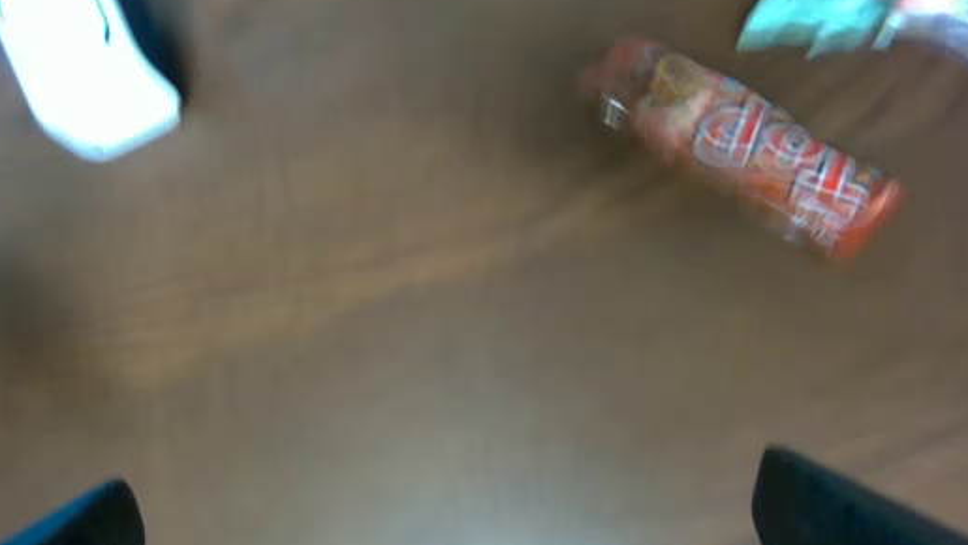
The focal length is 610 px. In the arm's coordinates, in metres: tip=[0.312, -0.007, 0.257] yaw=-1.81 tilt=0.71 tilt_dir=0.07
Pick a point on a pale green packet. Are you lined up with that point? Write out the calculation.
Pale green packet: pixel (820, 10)
Spot straight below the gripper: (549, 463)
Offset right in the picture ≈ 0.159 m
Offset up in the picture ≈ 0.239 m
Picture right, in the arm's axes = (cos(yaw), sin(yaw)) = (cos(-1.81), sin(-1.81)) = (-0.237, -0.972)
Picture up, in the arm's axes = (-sin(yaw), cos(yaw)) = (0.972, -0.237)
Move = offset right · picture right + offset up · picture up = 0.159 · (-0.237, -0.972) + 0.239 · (0.972, -0.237) = (0.195, -0.211) m
Target = tip + move = (0.312, -0.007) + (0.195, -0.211) = (0.507, -0.218) m
Length of the move = √(0.195² + (-0.211)²) = 0.287 m
Lined up (within 0.02 m)? 0.287 ≥ 0.02, so no
